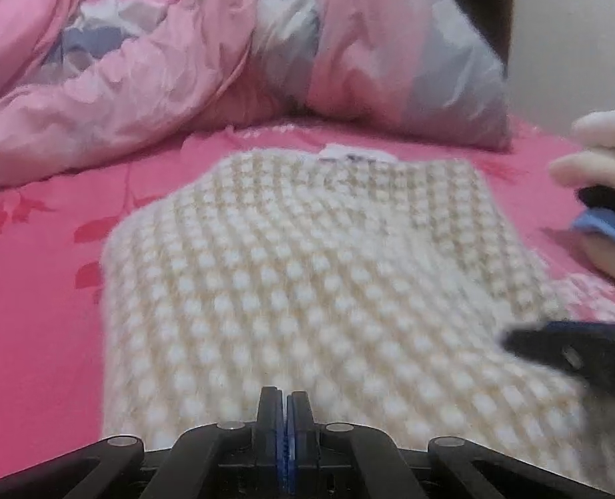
The point at (108, 186) is at a depth of 19.2 inches.
In this image, the depth of the point at (43, 178) is roughly 19.9 inches.
From the lens, the point at (365, 34) is about 25.5 inches away.
